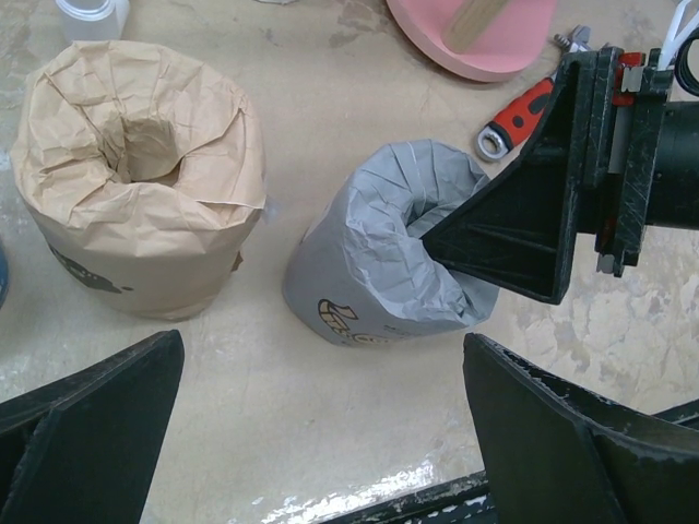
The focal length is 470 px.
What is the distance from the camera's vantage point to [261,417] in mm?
307

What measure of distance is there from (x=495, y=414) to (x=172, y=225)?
0.147 meters

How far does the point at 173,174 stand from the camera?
0.234m

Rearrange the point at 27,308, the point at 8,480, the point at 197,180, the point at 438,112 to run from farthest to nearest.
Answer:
the point at 438,112 → the point at 27,308 → the point at 197,180 → the point at 8,480

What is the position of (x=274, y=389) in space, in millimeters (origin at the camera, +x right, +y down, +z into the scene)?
(-50, 85, 315)

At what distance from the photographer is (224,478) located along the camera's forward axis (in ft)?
0.951

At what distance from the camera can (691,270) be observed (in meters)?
0.506

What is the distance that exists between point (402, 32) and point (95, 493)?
0.448m

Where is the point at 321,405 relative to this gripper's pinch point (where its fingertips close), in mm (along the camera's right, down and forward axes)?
(-10, 74, 176)

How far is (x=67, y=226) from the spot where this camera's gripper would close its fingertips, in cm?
11.0

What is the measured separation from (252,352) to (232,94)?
0.170 metres

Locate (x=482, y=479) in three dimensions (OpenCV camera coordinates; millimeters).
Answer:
(99, 163, 352)

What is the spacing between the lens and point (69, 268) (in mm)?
232

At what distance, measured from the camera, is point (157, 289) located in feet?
0.777

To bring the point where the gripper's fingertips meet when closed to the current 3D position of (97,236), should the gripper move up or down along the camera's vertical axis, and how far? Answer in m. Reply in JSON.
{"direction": "up", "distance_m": 0.035}

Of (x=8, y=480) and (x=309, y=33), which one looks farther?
(x=309, y=33)

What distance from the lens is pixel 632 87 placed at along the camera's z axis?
18.2cm

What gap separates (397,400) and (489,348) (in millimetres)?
236

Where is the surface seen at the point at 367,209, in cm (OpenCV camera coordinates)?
(0.9, -2.7, 24.3)

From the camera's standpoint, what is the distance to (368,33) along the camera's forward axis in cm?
42.8

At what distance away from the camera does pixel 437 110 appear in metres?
0.433

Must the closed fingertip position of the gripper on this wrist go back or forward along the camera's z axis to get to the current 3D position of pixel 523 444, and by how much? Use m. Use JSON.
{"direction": "back", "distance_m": 0.048}

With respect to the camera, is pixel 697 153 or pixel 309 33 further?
pixel 309 33

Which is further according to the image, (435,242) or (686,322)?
(686,322)

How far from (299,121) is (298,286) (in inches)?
5.75

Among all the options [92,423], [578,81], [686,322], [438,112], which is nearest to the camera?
[92,423]

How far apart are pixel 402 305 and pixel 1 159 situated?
0.264 metres
